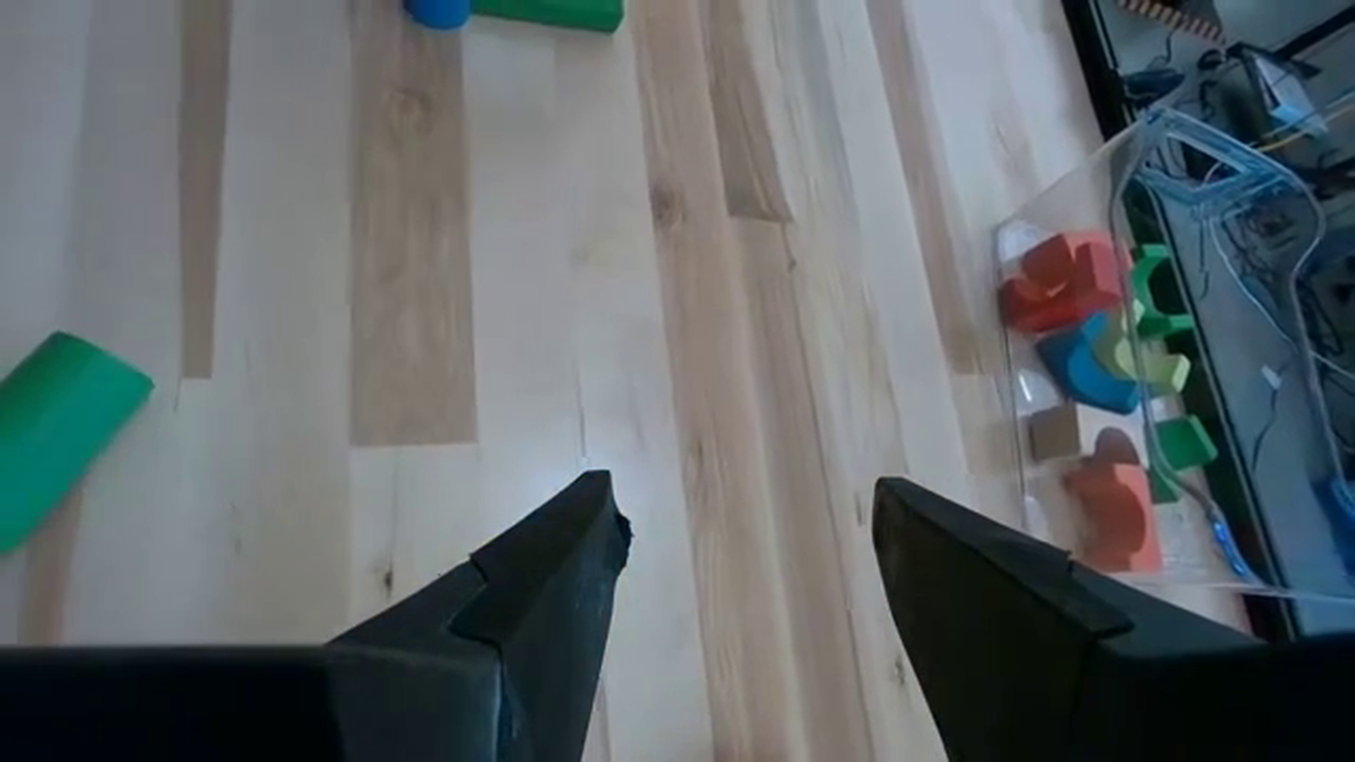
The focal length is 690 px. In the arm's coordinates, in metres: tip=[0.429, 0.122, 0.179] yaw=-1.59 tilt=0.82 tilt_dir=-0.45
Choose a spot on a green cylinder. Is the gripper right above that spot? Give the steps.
Green cylinder: at (73, 392)
Spot straight below the gripper: (523, 588)
Offset right in the image: about -0.141 m
Offset up in the image: about 0.047 m
Image right, in the arm's axes = (cos(yaw), sin(yaw)) = (cos(-1.59), sin(-1.59)) = (-0.019, -1.000)
Image up, in the arm's axes = (-sin(yaw), cos(yaw)) = (1.000, -0.019)
Move = offset right * image right + offset up * image up = -0.141 * (-0.019, -1.000) + 0.047 * (1.000, -0.019) = (0.050, 0.140) m
New position = tip + move = (0.429, 0.122) + (0.050, 0.140) = (0.479, 0.262) m
Length of the move = sqrt(0.050^2 + 0.140^2) = 0.149 m
Lined up (within 0.02 m)? 0.149 >= 0.02, so no
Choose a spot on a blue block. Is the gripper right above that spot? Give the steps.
Blue block: at (1085, 379)
Spot straight below the gripper: (523, 588)
Offset right in the image: about 0.330 m
Offset up in the image: about 0.133 m
Image right, in the arm's axes = (cos(yaw), sin(yaw)) = (cos(-1.59), sin(-1.59)) = (-0.019, -1.000)
Image up, in the arm's axes = (-sin(yaw), cos(yaw)) = (1.000, -0.019)
Move = offset right * image right + offset up * image up = 0.330 * (-0.019, -1.000) + 0.133 * (1.000, -0.019) = (0.127, -0.333) m
New position = tip + move = (0.429, 0.122) + (0.127, -0.333) = (0.556, -0.211) m
Length of the move = sqrt(0.127^2 + (-0.333)^2) = 0.356 m
Lined up (within 0.02 m)? 0.356 >= 0.02, so no
